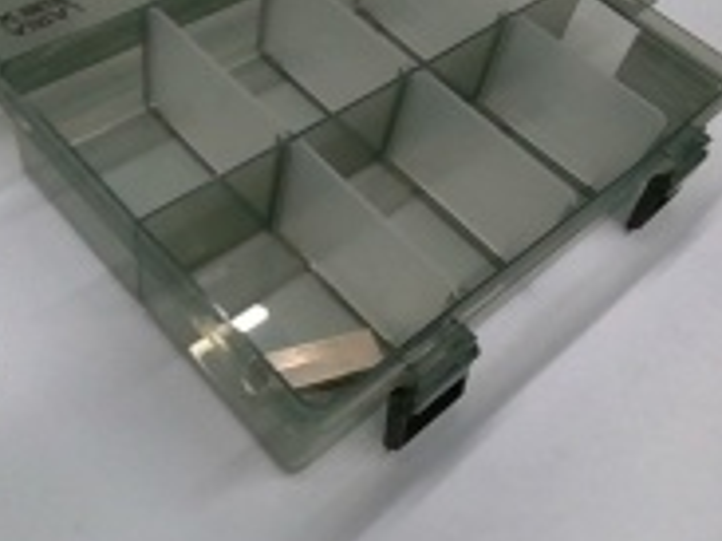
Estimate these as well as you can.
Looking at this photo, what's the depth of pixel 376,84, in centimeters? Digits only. 26.6
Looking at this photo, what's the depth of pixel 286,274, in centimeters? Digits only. 25.0
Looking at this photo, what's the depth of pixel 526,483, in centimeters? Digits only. 22.7
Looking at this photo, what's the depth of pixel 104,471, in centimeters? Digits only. 20.8
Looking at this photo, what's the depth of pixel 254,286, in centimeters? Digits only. 24.5
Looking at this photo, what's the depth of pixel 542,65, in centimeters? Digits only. 27.6
